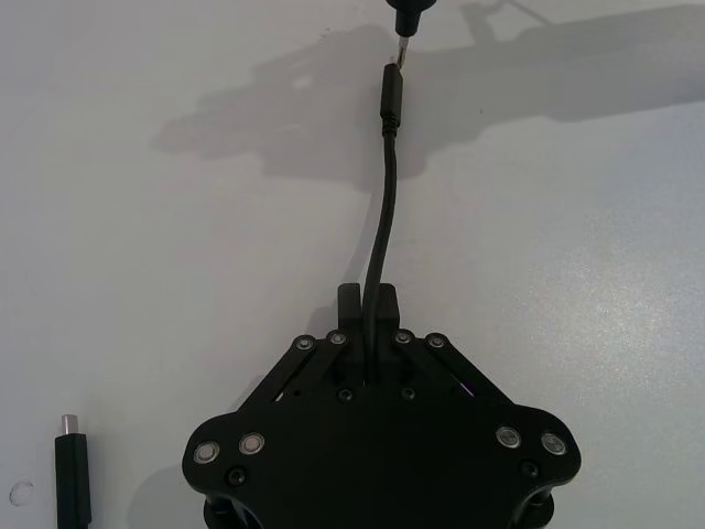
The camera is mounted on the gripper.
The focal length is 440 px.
<question>What's the range from the camera to the spot at pixel (100, 118)? Roughly is fine. Don't use digits.</question>
<answer>seventeen centimetres</answer>
<question>Camera distance of the spot at pixel (640, 164)? Roughly is fine. Don't use digits.</question>
<answer>eighteen centimetres</answer>
<question>Which has the larger distance to the camera, the spot at pixel (281, 181) or the spot at pixel (557, 342)?</question>
<answer>the spot at pixel (281, 181)</answer>
<question>In this picture, how far from the camera is the spot at pixel (187, 71)? Roughly is fine. Don't use digits.</question>
<answer>nineteen centimetres</answer>
<question>how far away is the spot at pixel (343, 247) from the camera in this shot
Roughly is fine. Don't use digits.</question>
<answer>fifteen centimetres</answer>
<question>Depth estimate for the spot at pixel (360, 256), please. Roughly is fine. Don't use digits.</question>
<answer>fifteen centimetres</answer>
